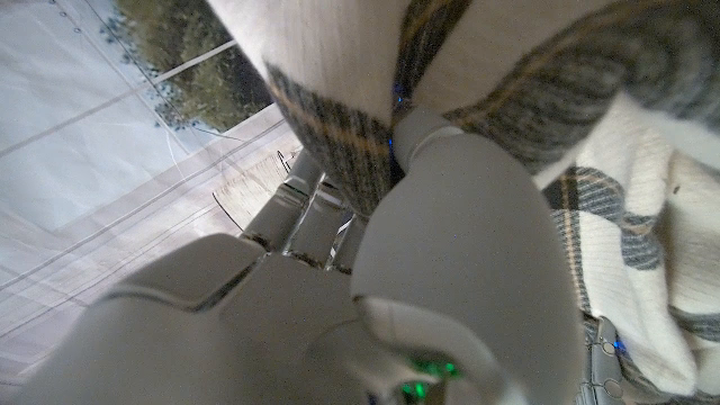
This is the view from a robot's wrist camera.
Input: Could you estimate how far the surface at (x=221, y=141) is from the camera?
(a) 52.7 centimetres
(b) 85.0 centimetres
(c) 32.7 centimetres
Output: c
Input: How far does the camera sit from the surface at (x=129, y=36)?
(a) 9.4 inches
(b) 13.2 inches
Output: a
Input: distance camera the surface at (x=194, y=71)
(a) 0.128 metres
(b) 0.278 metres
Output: b
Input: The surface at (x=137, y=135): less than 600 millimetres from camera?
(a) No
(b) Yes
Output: b
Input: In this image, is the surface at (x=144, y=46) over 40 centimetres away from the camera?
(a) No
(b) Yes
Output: a
